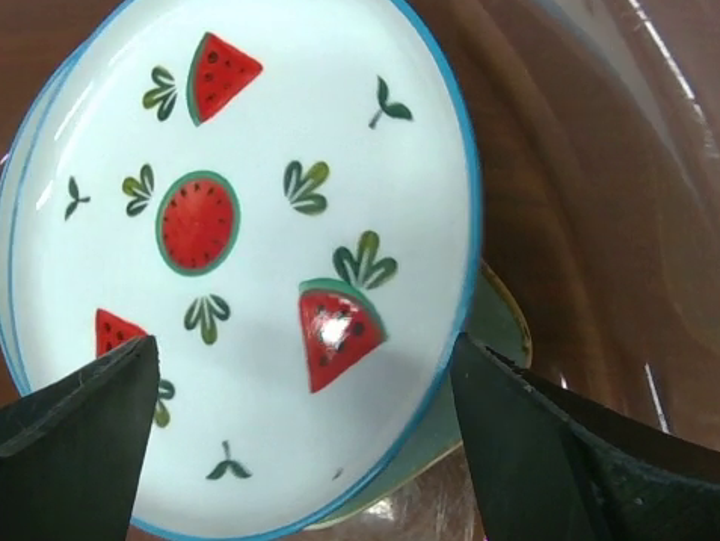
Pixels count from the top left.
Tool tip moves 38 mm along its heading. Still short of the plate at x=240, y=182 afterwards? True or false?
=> True.
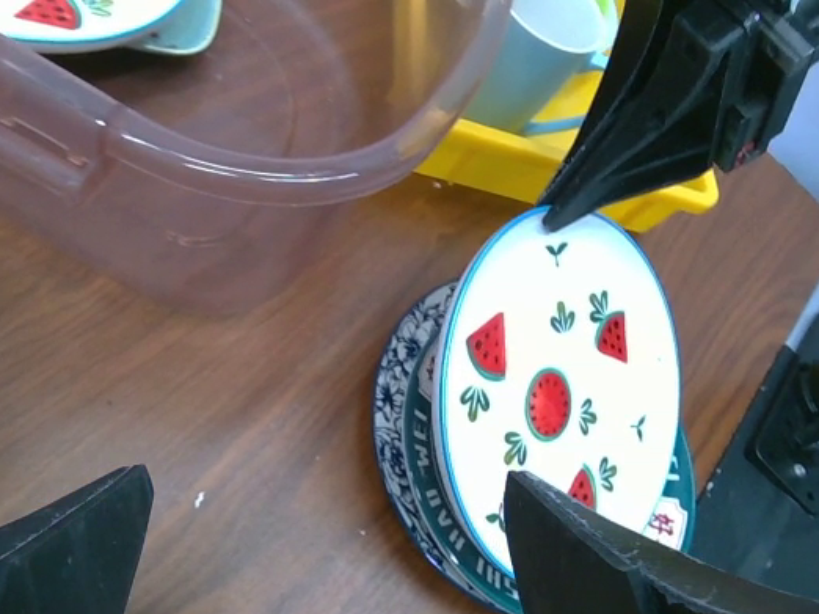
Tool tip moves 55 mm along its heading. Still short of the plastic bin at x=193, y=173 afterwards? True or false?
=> True.
